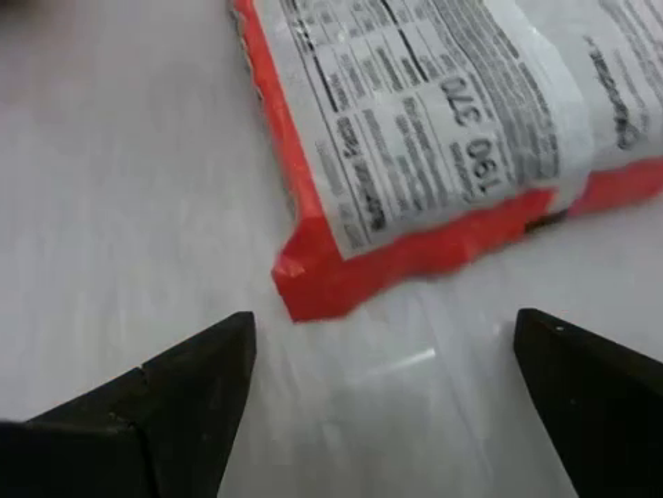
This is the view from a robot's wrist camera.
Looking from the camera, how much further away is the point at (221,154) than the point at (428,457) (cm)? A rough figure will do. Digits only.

3

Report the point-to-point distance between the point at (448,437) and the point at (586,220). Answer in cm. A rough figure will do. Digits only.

7

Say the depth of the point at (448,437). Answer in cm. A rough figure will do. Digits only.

10

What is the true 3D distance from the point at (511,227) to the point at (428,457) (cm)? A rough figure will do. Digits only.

6

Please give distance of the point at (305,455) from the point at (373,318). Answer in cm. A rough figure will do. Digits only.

3

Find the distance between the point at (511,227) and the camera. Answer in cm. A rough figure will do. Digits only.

11

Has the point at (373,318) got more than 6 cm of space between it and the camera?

Yes.

